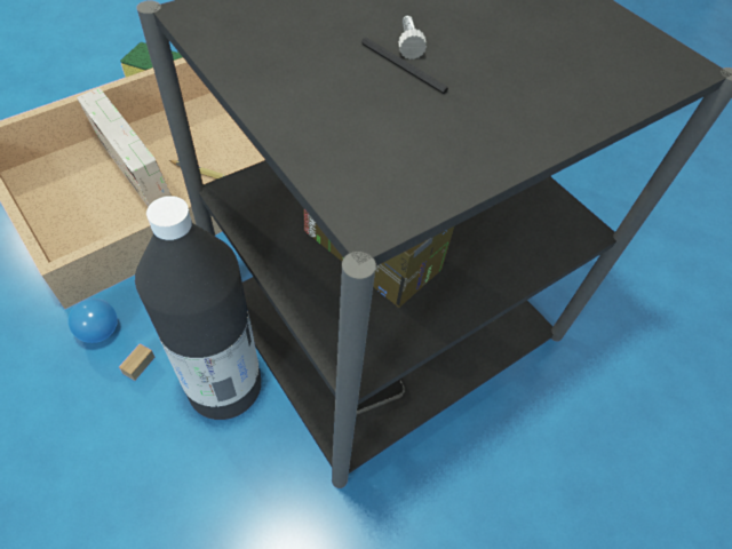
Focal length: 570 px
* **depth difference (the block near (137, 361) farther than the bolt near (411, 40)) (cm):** 27
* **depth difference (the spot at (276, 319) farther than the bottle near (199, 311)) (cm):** 26
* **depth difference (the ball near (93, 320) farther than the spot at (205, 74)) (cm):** 28
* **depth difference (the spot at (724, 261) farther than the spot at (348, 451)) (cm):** 32
